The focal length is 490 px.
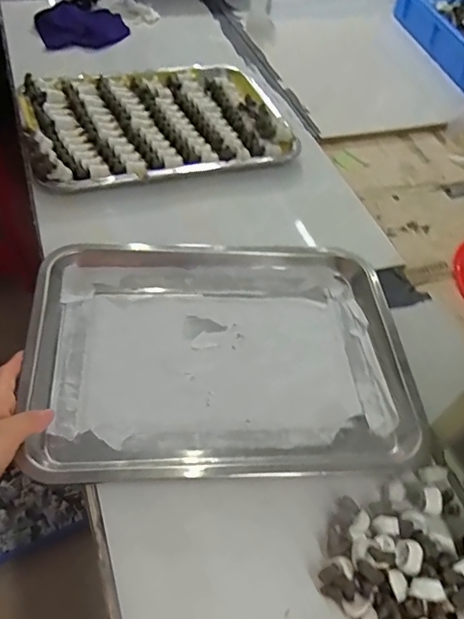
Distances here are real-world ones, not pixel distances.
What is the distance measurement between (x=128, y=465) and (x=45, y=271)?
22.4 centimetres

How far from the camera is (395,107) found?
1033 mm

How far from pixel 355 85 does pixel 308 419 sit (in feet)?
2.685

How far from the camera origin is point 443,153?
778mm

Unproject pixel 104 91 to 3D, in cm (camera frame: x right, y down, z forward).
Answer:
(-18.5, -30.9, 73.5)

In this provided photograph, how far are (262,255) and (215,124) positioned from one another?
10.01 inches

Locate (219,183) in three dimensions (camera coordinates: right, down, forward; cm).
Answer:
(-1.8, -15.6, 64.2)

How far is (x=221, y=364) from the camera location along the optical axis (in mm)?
462

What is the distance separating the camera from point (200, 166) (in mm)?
632

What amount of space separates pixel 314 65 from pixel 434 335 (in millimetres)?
702

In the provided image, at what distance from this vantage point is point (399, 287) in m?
0.567

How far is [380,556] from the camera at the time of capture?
32.9cm

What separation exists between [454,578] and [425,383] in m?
0.183

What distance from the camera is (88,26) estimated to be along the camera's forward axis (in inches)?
33.96

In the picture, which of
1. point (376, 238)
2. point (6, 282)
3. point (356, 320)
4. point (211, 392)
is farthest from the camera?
point (6, 282)

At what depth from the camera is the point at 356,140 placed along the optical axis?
0.776m

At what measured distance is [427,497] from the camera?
1.269 feet

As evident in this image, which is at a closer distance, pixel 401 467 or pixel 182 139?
pixel 401 467

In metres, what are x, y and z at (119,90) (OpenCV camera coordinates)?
(-0.165, -0.313, 0.741)

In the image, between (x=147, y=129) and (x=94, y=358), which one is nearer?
(x=94, y=358)

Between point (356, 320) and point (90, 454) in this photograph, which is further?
point (356, 320)

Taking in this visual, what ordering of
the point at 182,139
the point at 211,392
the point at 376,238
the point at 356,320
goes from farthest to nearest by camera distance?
the point at 182,139 > the point at 376,238 > the point at 356,320 > the point at 211,392

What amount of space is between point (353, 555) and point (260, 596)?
0.075 metres
